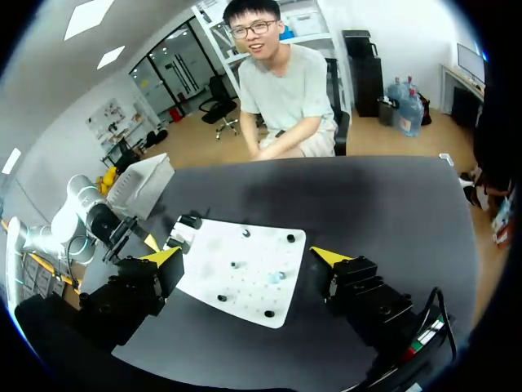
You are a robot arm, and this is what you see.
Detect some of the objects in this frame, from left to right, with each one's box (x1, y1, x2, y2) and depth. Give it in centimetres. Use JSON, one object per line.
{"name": "white storage box", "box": [107, 154, 175, 220], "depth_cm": 61.6}
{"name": "black office chair", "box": [115, 139, 140, 175], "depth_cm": 237.6}
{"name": "white desk", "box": [121, 119, 153, 146], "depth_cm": 356.3}
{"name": "white pegboard", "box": [170, 220, 306, 328], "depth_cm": 25.0}
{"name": "black office chair", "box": [199, 76, 238, 140], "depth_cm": 209.0}
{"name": "black office chair", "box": [325, 58, 350, 156], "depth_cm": 78.6}

